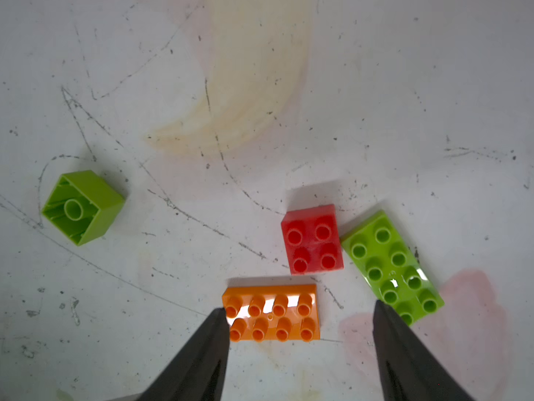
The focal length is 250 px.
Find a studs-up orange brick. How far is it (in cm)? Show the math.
Position in the image: (269, 312)
Opposite edges: (270, 286), (271, 339)
Apparent span = √((271 - 270)² + (339 - 286)²) = 53 px
True span ≈ 3.4 cm
Distance = focal length × true span / apparent span = 250 × 3.4 / 53 = 16.0 cm
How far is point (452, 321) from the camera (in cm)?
15.8
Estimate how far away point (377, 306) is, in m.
0.102
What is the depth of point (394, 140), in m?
0.145
